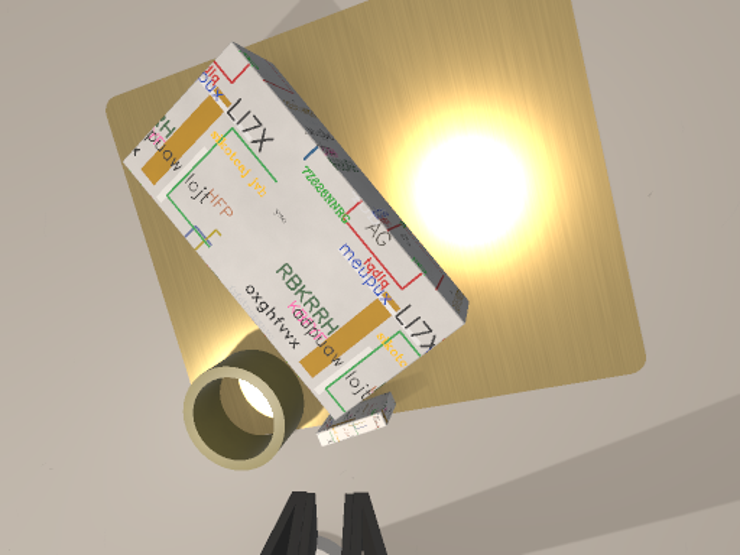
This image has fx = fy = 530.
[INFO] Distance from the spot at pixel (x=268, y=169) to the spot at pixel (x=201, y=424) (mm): 242
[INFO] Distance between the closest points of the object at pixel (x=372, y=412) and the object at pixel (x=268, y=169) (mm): 15
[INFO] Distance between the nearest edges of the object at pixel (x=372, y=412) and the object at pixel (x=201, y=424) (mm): 27
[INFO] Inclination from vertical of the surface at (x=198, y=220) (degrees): 90
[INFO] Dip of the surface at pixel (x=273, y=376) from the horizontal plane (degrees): 90
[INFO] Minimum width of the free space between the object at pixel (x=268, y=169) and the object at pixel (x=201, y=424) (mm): 42
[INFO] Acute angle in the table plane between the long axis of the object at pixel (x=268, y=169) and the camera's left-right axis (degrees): 49
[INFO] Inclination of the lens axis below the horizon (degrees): 74
